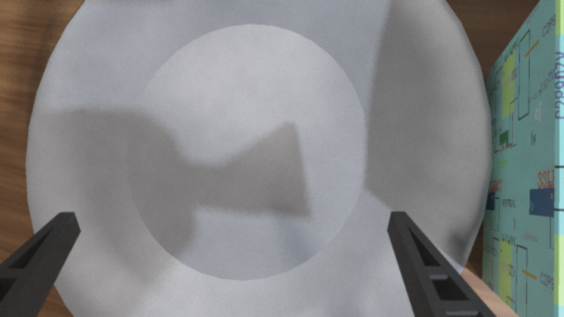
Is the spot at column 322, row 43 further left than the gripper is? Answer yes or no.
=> No.
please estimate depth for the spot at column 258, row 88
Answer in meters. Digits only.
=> 0.218
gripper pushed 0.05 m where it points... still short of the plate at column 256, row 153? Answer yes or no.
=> Yes.
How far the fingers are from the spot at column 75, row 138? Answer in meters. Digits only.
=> 0.161
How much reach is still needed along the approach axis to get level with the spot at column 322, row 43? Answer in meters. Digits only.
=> 0.118
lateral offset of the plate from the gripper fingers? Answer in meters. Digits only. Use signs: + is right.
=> 0.003
